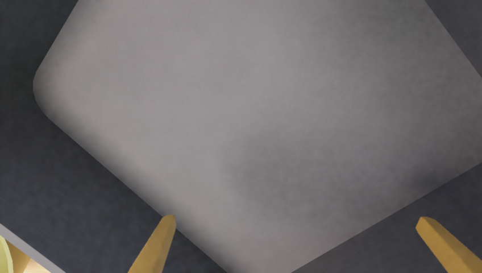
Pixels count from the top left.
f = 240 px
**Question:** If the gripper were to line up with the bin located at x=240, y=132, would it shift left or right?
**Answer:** left

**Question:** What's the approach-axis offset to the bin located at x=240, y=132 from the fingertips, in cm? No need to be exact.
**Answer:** 5 cm

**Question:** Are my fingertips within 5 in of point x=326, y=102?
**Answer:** yes

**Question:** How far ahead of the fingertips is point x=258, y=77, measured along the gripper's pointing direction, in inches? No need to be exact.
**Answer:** 2 in

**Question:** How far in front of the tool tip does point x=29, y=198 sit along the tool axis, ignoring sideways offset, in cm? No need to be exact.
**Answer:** 2 cm

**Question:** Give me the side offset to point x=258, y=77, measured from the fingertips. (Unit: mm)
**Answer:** 12 mm left

